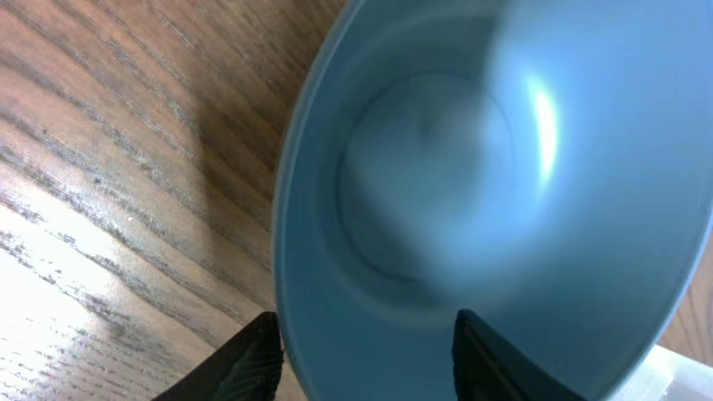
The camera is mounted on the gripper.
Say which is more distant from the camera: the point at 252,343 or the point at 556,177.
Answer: Probably the point at 556,177.
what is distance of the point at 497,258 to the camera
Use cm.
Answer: Roughly 16 cm from the viewpoint.
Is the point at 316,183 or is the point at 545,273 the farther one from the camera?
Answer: Farther: the point at 545,273
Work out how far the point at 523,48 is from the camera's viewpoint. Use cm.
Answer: 13 cm.
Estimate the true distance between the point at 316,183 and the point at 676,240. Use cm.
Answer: 14 cm
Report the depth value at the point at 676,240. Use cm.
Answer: 14 cm, roughly.
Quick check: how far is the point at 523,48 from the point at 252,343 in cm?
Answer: Around 13 cm, point to point.
